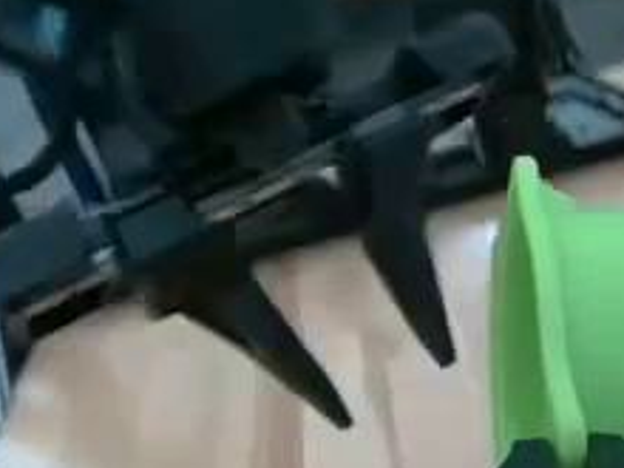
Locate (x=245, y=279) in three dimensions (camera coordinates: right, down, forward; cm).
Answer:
(-1.9, 1.4, 28.3)

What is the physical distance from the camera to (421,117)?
0.296 m

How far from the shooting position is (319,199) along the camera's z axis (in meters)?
0.644

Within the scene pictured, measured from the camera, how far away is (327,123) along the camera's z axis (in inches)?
11.66

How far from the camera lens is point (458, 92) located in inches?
12.26

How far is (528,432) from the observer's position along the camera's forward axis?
0.119 m

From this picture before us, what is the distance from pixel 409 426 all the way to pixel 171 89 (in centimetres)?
23.5

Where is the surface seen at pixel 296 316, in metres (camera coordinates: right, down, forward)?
(-0.008, 0.051, 0.567)

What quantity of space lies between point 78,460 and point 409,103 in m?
0.301

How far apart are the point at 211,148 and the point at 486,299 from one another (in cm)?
27.4

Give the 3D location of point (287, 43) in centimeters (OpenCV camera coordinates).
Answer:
(-0.5, -4.9, 25.0)

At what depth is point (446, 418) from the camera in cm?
43.2

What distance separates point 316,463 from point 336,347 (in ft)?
0.324

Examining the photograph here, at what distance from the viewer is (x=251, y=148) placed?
28.7 centimetres

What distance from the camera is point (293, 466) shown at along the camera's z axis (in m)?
0.440

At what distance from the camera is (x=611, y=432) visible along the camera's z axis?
110 mm

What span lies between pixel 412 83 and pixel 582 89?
403 millimetres
